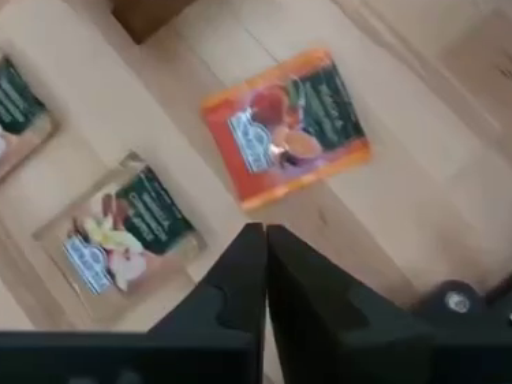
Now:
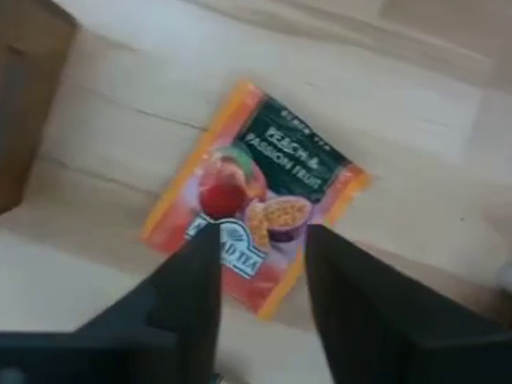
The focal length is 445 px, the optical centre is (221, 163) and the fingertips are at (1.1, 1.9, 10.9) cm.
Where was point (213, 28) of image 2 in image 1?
[322, 5]
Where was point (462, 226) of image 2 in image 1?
[418, 230]
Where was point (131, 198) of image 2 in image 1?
[208, 80]
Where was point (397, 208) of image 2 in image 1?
[379, 189]
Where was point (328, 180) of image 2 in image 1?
[342, 141]
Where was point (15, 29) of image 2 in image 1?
out of view
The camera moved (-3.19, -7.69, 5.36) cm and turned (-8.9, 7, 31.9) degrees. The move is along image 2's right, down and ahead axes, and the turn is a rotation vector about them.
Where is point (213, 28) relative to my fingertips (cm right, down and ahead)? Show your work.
Same point in image 1: (322, 5)
Lens distortion: small
With the camera's turn undone = (322, 5) rotated by (8.9, -7, -31.9) degrees = (150, -91)
Parallax in y = -91 - 28 = -119 px
Pixels from centre = -91 - 163 = -254 px
Depth = (focal length · move down - pixels from centre · move ahead) / parallax = (445 · (-7.69) - (-254) · 5.36) / (-119) = (-3422.05 - (-1361.44)) / (-119) = -2060.61 / (-119) = 17.3 cm
Right of the camera = (x - centre x) · depth / focal length = (213 - 221) · 17.3 / 445 = -0.3 cm
Down from the camera = (y - centre y) · depth / focal length = (28 - 163) · 17.3 / 445 = -5.2 cm
Offset = (right, down, depth) - fingertips = (-0.3, -5.2, 17.3) - (1.1, 1.9, 10.9) = (-1.4, -7.1, 6.4) cm
Between the fingers? no
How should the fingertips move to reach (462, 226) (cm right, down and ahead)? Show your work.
Same point in image 1: (418, 230)
Lens distortion: small
With the camera's turn undone = (418, 230) rotated by (8.9, -7, -31.9) degrees = (346, 67)
Parallax in y = 67 - 226 = -159 px
Pixels from centre = 67 - 163 = -96 px
Depth = (focal length · move down - pixels from centre · move ahead) / parallax = (445 · (-7.69) - (-96) · 5.36) / (-159) = (-3422.05 - (-514.56)) / (-159) = -2907.49 / (-159) = 18.3 cm
Right of the camera = (x - centre x) · depth / focal length = (462 - 221) · 18.3 / 445 = 9.9 cm
Down from the camera = (y - centre y) · depth / focal length = (226 - 163) · 18.3 / 445 = 2.6 cm
Offset = (right, down, depth) - fingertips = (9.9, 2.6, 18.3) - (1.1, 1.9, 10.9) = (8.8, 0.7, 7.4) cm
Between the fingers? no
